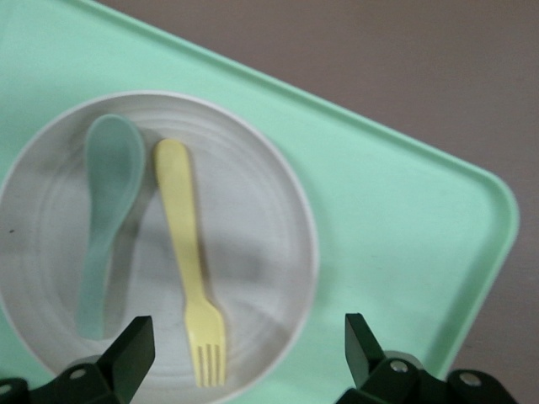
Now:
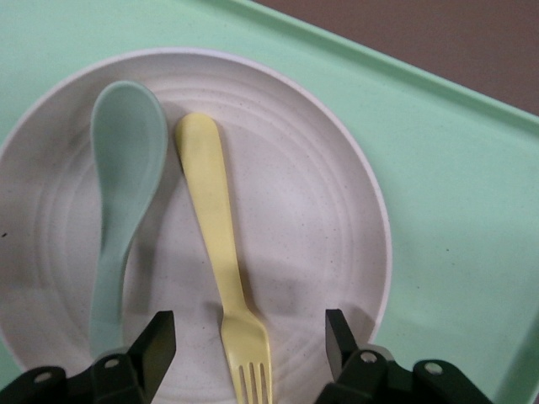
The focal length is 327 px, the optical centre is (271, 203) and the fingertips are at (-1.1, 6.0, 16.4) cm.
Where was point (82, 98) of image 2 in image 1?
[79, 125]
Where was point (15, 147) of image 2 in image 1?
[25, 162]
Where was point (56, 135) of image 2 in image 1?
[57, 152]
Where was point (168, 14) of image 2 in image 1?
[150, 59]
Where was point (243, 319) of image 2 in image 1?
[203, 307]
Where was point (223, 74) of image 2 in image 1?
[191, 109]
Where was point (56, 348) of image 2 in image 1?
[46, 323]
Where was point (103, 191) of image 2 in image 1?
[92, 200]
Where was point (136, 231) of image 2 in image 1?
[117, 232]
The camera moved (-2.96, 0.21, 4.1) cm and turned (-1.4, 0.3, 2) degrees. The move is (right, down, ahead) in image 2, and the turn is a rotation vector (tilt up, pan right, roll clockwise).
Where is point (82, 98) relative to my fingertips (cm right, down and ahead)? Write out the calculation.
In image 1: (79, 125)
Lens distortion: small
With the camera's turn undone = (79, 125) rotated by (1.4, -0.3, -2) degrees = (73, 123)
Shift in y = 123 − 98 = 25 px
Pixels from centre = 123 − 203 = -80 px
Depth = (focal length × move down − pixels from centre × move ahead) ÷ shift = (327 × 0.21 − (-80) × 4.1) ÷ 25 = (68.67 − (-328)) ÷ 25 = 396.67 ÷ 25 = 15.9 cm
Right of the camera = (x − centre x) × depth ÷ focal length = (82 − 271) × 15.9 ÷ 327 = -9.2 cm
Down from the camera = (y − centre y) × depth ÷ focal length = (98 − 203) × 15.9 ÷ 327 = -5.1 cm
Offset = (right, down, depth) − fingertips = (-9.2, -5.1, 15.9) − (-1.1, 6.0, 16.4) = (-8.1, -11.1, -0.5) cm
Would closing now pinch that exact spot? no
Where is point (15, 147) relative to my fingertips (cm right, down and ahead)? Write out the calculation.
In image 1: (25, 162)
Lens distortion: small
With the camera's turn undone = (25, 162) rotated by (1.4, -0.3, -2) degrees = (20, 162)
Shift in y = 162 − 147 = 15 px
Pixels from centre = 162 − 203 = -41 px
Depth = (focal length × move down − pixels from centre × move ahead) ÷ shift = (327 × 0.21 − (-41) × 4.1) ÷ 15 = (68.67 − (-168.1)) ÷ 15 = 236.77 ÷ 15 = 15.8 cm
Right of the camera = (x − centre x) × depth ÷ focal length = (15 − 271) × 15.8 ÷ 327 = -12.4 cm
Down from the camera = (y − centre y) × depth ÷ focal length = (147 − 203) × 15.8 ÷ 327 = -2.7 cm
Offset = (right, down, depth) − fingertips = (-12.4, -2.7, 15.8) − (-1.1, 6.0, 16.4) = (-11.3, -8.7, -0.6) cm
Would closing now pinch that exact spot? no
